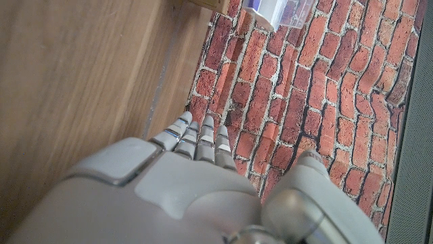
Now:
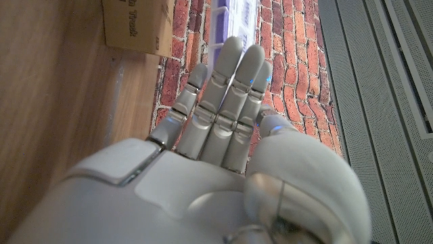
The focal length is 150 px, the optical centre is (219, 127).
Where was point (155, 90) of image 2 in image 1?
[202, 49]
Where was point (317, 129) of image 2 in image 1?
[371, 132]
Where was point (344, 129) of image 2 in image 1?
[404, 138]
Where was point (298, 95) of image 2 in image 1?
[360, 87]
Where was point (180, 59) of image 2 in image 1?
[233, 19]
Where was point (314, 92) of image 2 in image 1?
[384, 87]
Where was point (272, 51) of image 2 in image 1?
[345, 24]
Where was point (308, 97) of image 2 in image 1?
[373, 92]
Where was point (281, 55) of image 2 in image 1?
[355, 31]
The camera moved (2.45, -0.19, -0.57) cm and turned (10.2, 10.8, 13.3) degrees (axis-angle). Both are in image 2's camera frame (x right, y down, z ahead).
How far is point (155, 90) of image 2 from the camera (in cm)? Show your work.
In image 1: (202, 49)
Lens distortion: small, but non-square pixels can throw off triangulation
Depth ≈ 55.4 cm
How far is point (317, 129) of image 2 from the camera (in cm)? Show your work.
In image 1: (371, 132)
Lens distortion: small
With the camera's turn undone = (371, 132) rotated by (-10.2, -10.8, -13.3) degrees = (323, 129)
Shift in x = 323 − 317 = 6 px, too small to triangulate
Depth ≈ 67.5 cm
